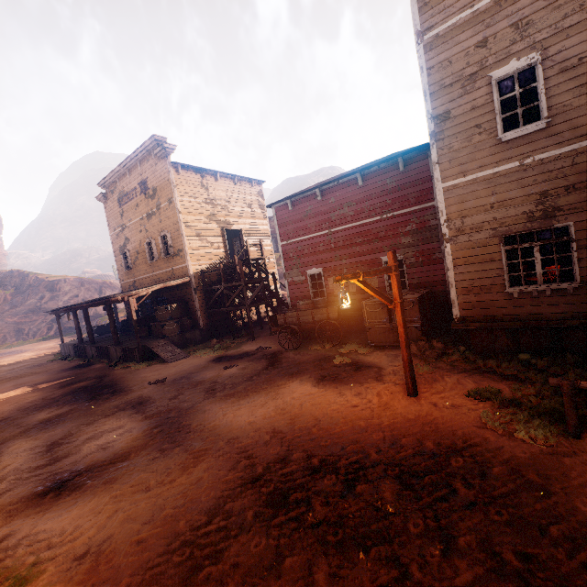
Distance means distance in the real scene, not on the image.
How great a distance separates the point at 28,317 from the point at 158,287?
1815 inches

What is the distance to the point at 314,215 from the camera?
1439cm

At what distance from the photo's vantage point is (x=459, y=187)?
26.6ft

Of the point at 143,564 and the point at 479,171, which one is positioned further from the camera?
the point at 479,171

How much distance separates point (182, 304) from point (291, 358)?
944 centimetres

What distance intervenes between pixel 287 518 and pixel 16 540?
4211 mm

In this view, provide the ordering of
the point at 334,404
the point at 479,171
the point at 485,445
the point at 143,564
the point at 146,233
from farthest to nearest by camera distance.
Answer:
the point at 146,233, the point at 479,171, the point at 334,404, the point at 485,445, the point at 143,564

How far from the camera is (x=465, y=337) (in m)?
8.70

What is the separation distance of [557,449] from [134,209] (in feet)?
78.8

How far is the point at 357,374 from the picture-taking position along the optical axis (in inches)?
345

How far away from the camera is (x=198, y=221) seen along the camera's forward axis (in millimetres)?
18797

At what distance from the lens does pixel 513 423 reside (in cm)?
518

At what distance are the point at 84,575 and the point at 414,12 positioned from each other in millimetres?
13511

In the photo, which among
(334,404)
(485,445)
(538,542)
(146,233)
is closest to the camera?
(538,542)

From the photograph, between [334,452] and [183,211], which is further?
[183,211]

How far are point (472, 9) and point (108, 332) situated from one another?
29.5m

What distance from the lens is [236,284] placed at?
16.5 meters

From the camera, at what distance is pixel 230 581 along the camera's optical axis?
10.7 ft

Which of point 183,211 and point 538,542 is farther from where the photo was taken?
point 183,211

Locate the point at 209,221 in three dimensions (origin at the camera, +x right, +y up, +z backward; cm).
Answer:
(-557, 478, -1948)

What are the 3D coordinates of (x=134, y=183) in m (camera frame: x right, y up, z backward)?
(-11.05, 7.61, -20.38)

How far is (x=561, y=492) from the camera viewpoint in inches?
144

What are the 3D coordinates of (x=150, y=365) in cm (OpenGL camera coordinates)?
(-713, -360, -1467)
